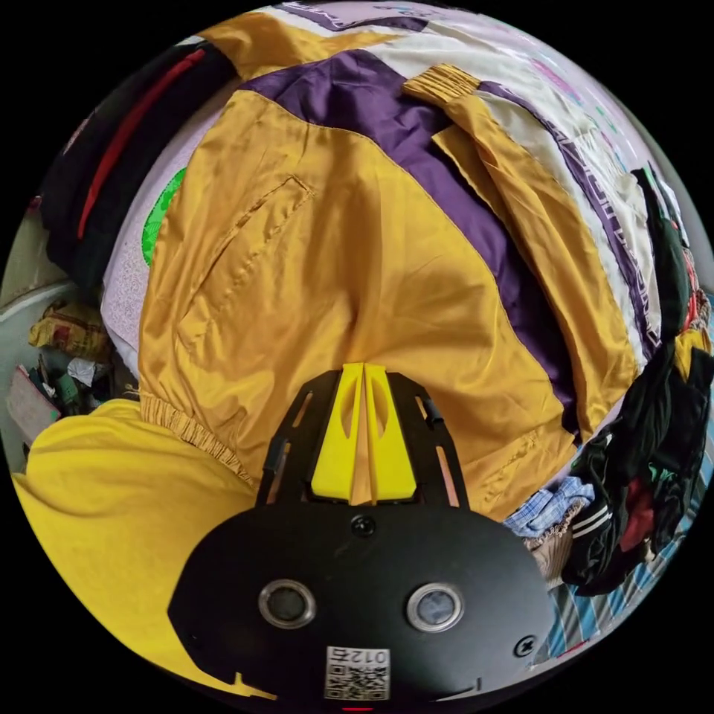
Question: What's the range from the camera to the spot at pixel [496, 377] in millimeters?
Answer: 163

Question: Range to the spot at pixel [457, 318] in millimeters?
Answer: 144

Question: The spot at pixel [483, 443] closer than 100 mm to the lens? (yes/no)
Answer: No.

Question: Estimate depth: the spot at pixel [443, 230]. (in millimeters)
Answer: 128

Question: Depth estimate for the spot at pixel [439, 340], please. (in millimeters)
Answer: 154

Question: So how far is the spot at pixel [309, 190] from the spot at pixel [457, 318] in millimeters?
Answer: 149

